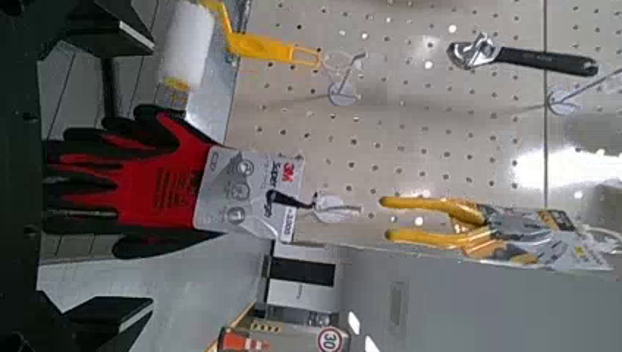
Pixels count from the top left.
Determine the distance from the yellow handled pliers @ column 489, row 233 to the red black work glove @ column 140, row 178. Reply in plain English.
Best guess: 30.4 centimeters.
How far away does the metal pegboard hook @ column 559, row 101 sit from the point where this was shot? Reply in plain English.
Estimated at 40.4 centimeters.
